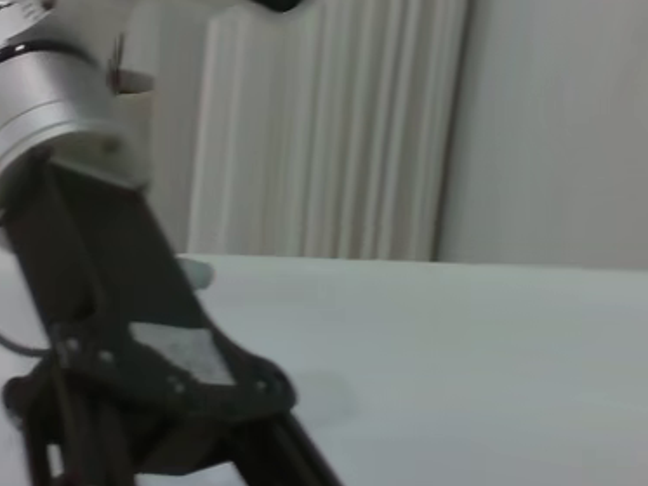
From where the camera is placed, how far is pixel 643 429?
1.596 ft

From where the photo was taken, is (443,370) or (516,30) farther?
(516,30)

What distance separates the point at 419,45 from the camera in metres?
1.713

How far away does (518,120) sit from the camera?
1.524 m

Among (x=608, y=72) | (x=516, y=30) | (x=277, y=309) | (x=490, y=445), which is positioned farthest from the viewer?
(x=516, y=30)

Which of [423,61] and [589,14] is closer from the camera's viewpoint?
[589,14]

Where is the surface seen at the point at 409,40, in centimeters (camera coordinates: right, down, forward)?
(13.8, -32.9, 170.5)

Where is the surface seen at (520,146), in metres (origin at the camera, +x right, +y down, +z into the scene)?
(0.280, -0.138, 1.518)

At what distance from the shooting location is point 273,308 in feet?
1.873

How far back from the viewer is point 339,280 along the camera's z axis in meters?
0.621

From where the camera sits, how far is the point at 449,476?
43.0cm

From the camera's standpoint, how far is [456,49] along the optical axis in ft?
5.671

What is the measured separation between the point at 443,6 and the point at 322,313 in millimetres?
1206

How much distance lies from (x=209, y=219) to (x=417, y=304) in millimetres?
1146

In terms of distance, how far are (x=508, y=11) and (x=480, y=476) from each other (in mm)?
1222

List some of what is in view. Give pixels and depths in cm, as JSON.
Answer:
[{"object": "curtain", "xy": [343, 9], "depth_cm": 167.3}]

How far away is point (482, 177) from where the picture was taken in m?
1.672

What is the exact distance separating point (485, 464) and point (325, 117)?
1.336 m
